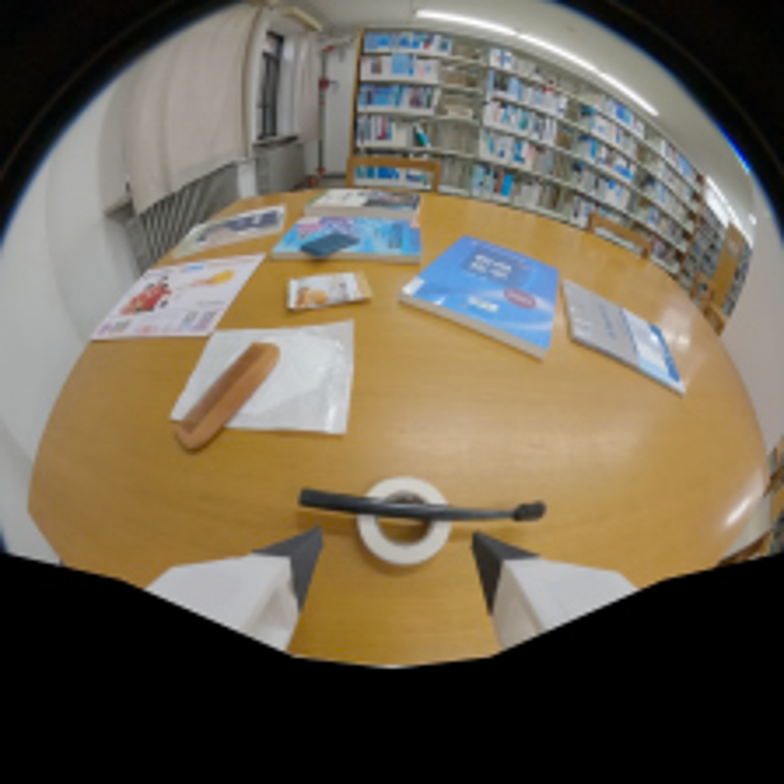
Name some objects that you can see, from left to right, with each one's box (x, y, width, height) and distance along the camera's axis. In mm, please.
white paper sheet: [172, 322, 182, 112], 286 mm
brown wooden comb: [175, 343, 105, 109], 277 mm
blue book: [270, 217, 150, 45], 493 mm
black toothbrush: [298, 490, 248, 32], 197 mm
dark blue object: [301, 234, 56, 25], 457 mm
wooden chair: [346, 158, 95, 34], 951 mm
white tape roll: [357, 476, 95, 91], 188 mm
blue book: [399, 234, 161, 126], 413 mm
gray book: [564, 280, 122, 116], 399 mm

